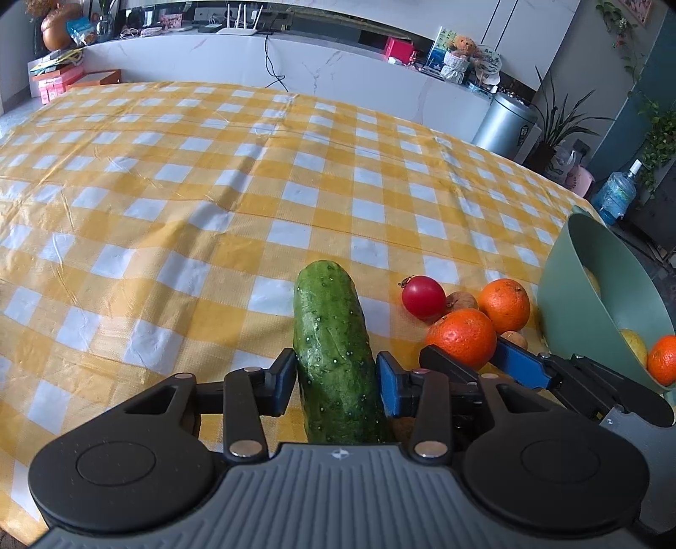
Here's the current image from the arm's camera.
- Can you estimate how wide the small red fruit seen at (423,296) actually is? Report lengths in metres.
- About 0.030 m, judging by the image.
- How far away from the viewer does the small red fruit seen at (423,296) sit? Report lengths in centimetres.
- Close to 20.4 cm.
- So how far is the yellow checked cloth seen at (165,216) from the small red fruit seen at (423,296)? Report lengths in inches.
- Estimated: 7.9 in.
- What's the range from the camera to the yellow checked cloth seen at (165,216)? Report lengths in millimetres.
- It's roughly 216 mm from the lens.
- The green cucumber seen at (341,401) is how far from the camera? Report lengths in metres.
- I'd say 0.121 m.
